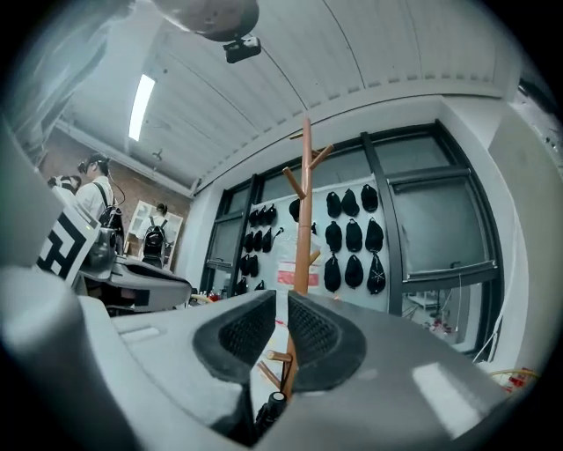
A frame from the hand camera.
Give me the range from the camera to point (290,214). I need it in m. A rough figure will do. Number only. 1.5
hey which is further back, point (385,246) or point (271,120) point (271,120)
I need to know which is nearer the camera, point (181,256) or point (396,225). point (396,225)
